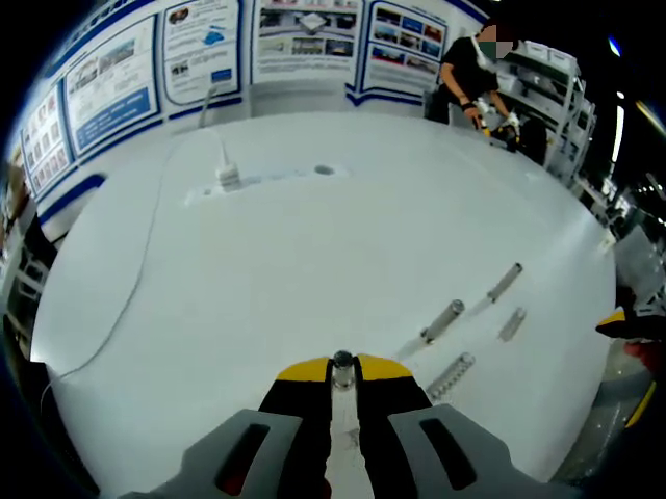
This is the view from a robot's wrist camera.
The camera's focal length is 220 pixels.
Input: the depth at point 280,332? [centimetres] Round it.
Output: I'd estimate 18 cm.
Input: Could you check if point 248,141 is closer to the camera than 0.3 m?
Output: No
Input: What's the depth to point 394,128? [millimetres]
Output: 689 mm.
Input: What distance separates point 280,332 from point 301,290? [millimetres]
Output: It's about 47 mm.
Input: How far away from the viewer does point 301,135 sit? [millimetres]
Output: It's roughly 531 mm from the lens.
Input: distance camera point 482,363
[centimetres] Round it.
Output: 16 cm or so.
